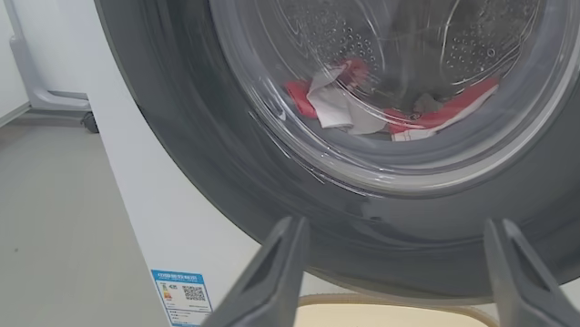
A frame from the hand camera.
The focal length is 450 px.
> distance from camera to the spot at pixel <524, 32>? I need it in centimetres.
36.4 cm.
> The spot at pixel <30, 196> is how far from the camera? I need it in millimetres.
1029 mm.
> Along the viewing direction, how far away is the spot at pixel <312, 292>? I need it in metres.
0.518 m.
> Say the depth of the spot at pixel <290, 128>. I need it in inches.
17.4 in.
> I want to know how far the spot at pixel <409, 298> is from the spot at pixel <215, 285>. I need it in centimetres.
28.5 cm.
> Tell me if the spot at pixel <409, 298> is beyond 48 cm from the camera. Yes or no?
No.
